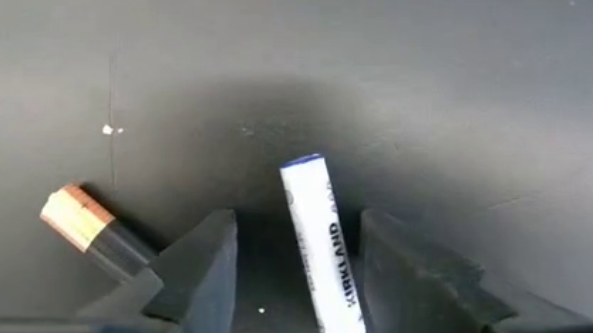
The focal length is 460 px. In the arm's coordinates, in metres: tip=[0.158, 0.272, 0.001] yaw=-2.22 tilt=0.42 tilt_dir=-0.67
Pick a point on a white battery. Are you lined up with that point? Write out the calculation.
White battery: at (322, 252)
Spot straight below the gripper: (296, 232)
Offset right in the image ≈ 0.005 m
Offset up in the image ≈ -0.004 m
Image right, in the arm's axes = (cos(yaw), sin(yaw)) = (cos(-2.22), sin(-2.22)) = (-0.605, -0.797)
Image up, in the arm's axes = (-sin(yaw), cos(yaw)) = (0.797, -0.605)
Move = offset right · image right + offset up · image up = 0.005 · (-0.605, -0.797) + (-0.004) · (0.797, -0.605) = (-0.006, -0.002) m
New position = tip + move = (0.158, 0.272) + (-0.006, -0.002) = (0.152, 0.270) m
Distance to move = √((-0.006)² + (-0.002)²) = 0.006 m
Lined up (within 0.02 m)? 0.006 < 0.02, so yes
